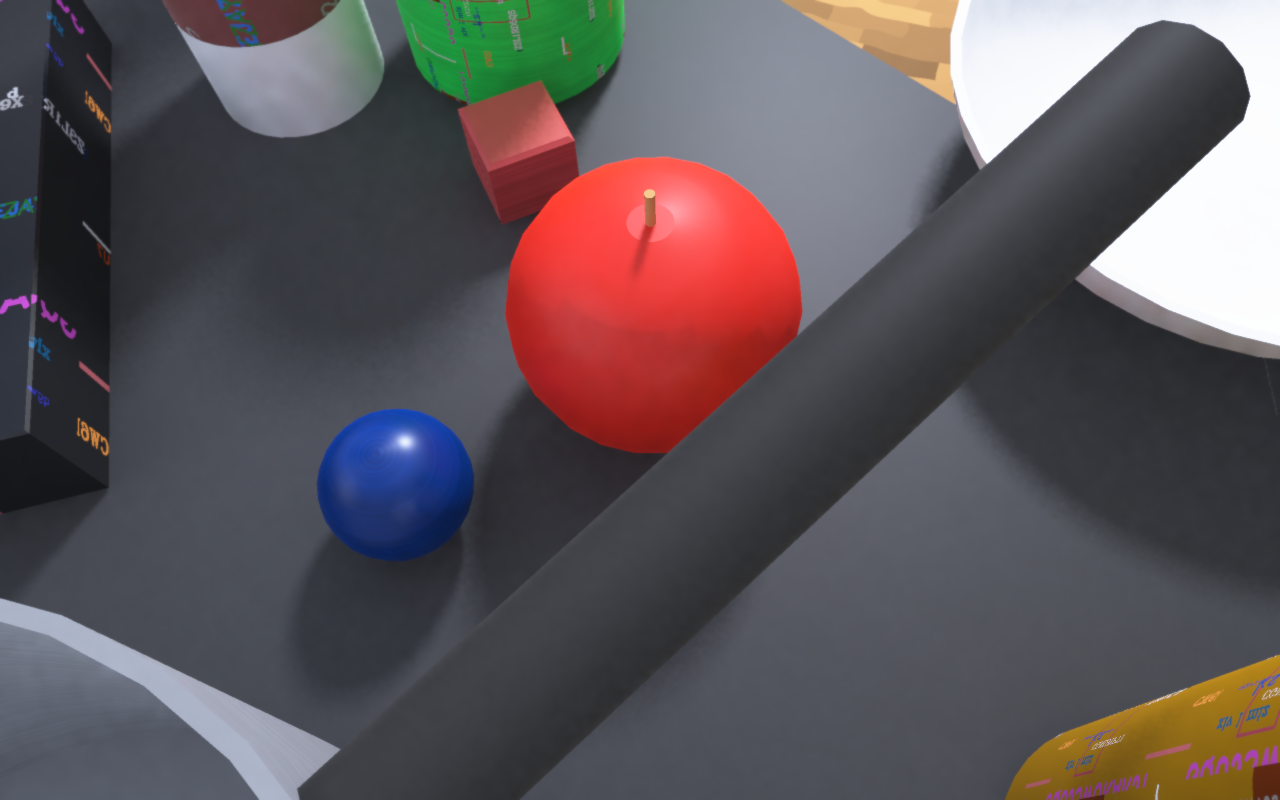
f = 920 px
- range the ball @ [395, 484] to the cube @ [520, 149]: 4.6 inches
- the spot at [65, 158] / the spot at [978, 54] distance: 11.4 inches
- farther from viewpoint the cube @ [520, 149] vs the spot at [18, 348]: the cube @ [520, 149]
